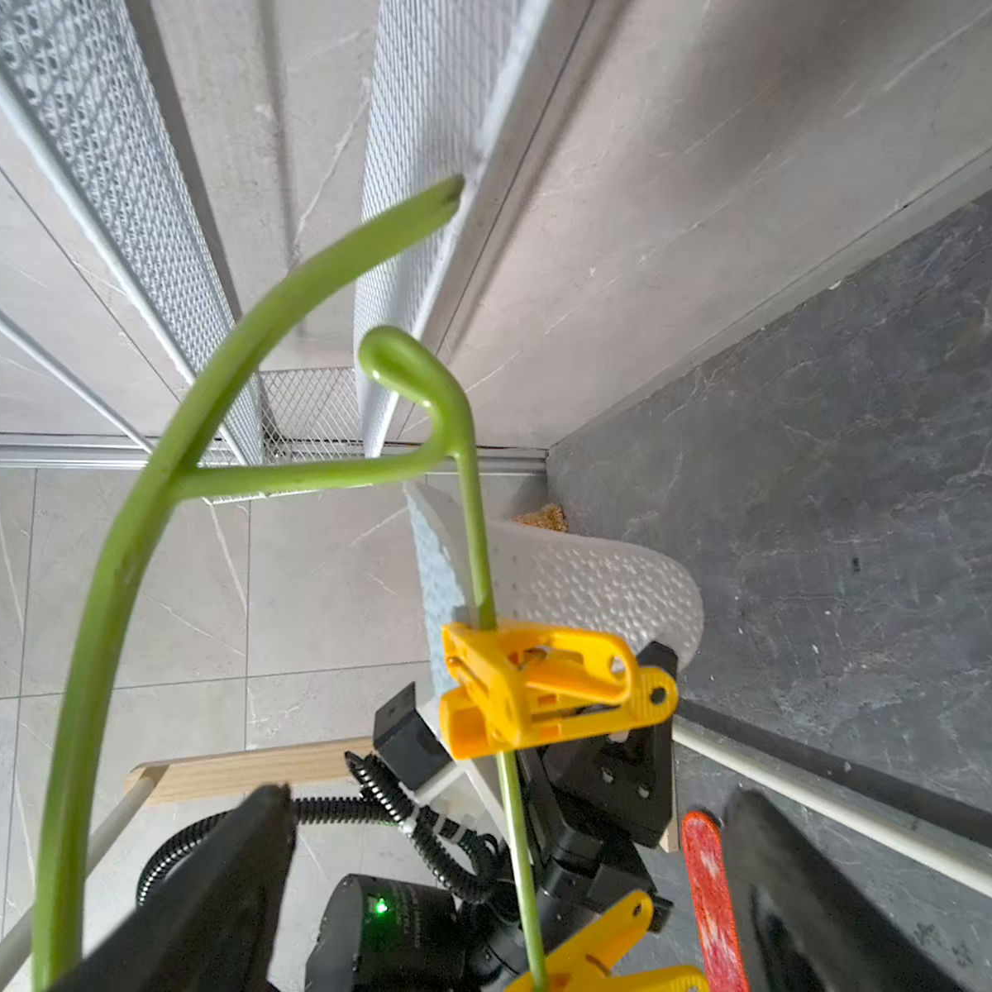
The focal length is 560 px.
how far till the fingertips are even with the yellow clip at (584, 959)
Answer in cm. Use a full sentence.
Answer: Measured along the approach axis, the fingertips are short of the yellow clip at (584, 959) by 6.5 centimetres.
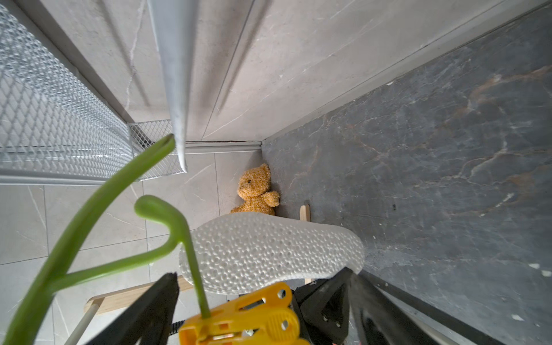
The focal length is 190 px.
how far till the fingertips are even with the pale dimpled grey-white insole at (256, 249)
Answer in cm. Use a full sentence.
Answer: Measured along the approach axis, the fingertips are short of the pale dimpled grey-white insole at (256, 249) by 9.1 centimetres.
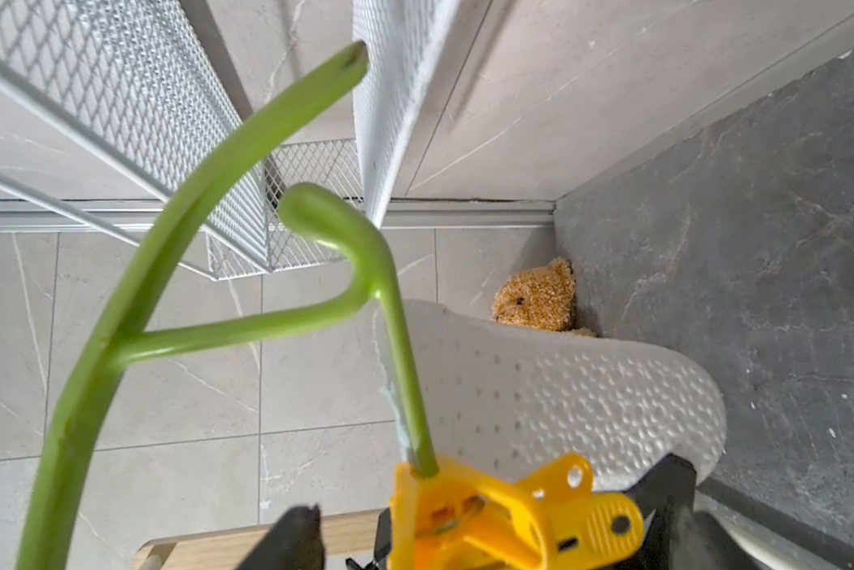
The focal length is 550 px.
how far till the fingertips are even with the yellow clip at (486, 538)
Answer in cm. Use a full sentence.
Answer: Measured along the approach axis, the fingertips are short of the yellow clip at (486, 538) by 2.8 centimetres.
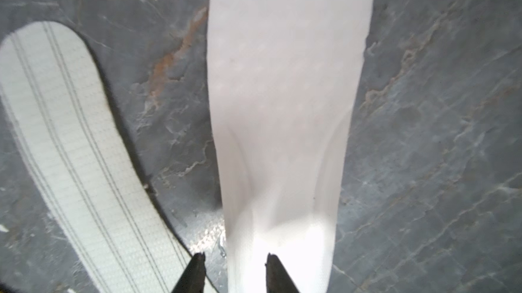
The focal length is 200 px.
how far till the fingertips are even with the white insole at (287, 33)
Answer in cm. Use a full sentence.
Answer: Measured along the approach axis, the fingertips are short of the white insole at (287, 33) by 4.6 centimetres.
